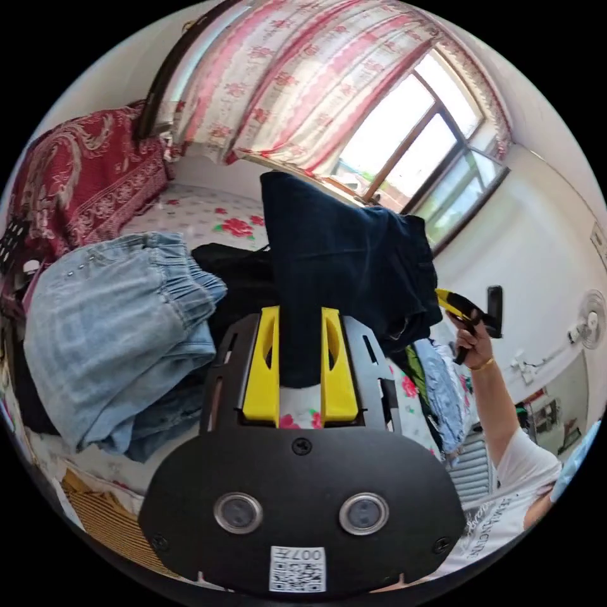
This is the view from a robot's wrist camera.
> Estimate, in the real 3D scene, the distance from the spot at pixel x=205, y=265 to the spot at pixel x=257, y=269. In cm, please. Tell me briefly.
From the spot at pixel x=205, y=265 to the spot at pixel x=257, y=269 it is 10.4 centimetres.
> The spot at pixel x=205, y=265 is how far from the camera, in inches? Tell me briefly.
Seen from the camera, the spot at pixel x=205, y=265 lies at a depth of 11.4 inches.
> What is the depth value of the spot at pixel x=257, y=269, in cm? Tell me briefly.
From the lens, the spot at pixel x=257, y=269 is about 34.5 centimetres away.
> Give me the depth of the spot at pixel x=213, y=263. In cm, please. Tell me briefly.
From the viewpoint of this photo, the spot at pixel x=213, y=263 is 29.5 centimetres away.
